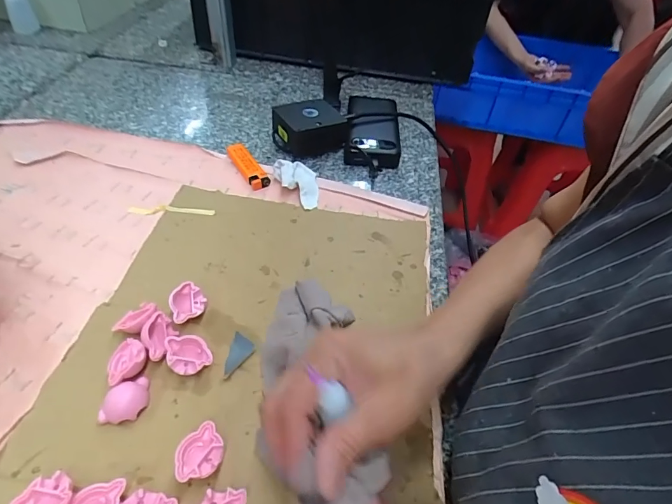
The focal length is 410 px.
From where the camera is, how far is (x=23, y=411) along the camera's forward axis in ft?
0.95

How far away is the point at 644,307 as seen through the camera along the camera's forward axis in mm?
178

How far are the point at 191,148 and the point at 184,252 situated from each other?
0.20 metres

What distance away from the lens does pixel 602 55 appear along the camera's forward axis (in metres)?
1.36

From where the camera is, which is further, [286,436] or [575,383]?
[286,436]

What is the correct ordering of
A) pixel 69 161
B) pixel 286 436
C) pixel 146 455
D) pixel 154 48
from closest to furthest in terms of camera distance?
1. pixel 286 436
2. pixel 146 455
3. pixel 69 161
4. pixel 154 48

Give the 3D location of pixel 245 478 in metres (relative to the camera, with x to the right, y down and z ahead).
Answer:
(-0.058, 0.147, 0.268)

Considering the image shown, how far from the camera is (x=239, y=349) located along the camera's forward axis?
0.33 m

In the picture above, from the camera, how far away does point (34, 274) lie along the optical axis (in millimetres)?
376

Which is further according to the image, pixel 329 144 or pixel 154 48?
pixel 154 48

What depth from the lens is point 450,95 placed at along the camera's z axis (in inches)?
45.79

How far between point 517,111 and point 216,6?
879mm

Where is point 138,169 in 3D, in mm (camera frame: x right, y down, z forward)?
(-239, -100, 500)

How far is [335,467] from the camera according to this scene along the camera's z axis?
21.7 cm

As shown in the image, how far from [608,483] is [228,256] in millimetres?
328

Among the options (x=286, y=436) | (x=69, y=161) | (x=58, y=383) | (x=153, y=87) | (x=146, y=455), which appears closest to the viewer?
(x=286, y=436)

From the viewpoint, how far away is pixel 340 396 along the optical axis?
9.06 inches

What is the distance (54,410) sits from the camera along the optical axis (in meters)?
0.29

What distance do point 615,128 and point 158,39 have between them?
34.10 inches

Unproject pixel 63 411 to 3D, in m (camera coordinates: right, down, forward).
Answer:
(-0.191, 0.112, 0.291)

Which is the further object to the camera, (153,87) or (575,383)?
(153,87)

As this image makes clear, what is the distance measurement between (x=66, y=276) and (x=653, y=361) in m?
0.43

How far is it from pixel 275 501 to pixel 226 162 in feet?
1.30
